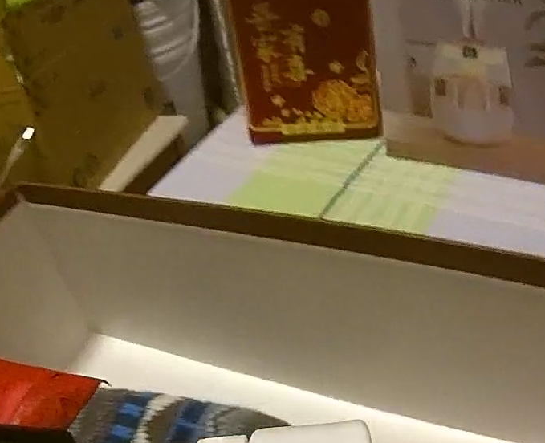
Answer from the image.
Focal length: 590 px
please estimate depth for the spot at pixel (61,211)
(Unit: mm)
I'd estimate 284 mm.
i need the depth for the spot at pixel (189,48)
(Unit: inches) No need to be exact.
I'd estimate 51 in.
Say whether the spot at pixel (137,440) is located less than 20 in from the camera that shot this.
yes
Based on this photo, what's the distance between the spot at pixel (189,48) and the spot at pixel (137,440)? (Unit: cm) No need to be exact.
Straight line: 116 cm.
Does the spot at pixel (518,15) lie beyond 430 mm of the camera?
no
